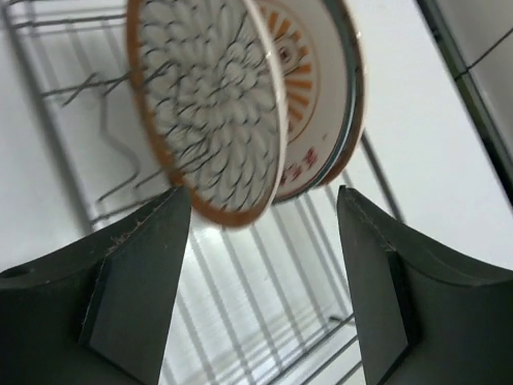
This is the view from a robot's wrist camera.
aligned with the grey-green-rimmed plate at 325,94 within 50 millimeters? No
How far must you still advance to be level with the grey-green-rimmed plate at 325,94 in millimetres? About 130 millimeters
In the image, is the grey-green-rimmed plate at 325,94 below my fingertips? No
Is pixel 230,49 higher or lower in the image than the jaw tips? Higher
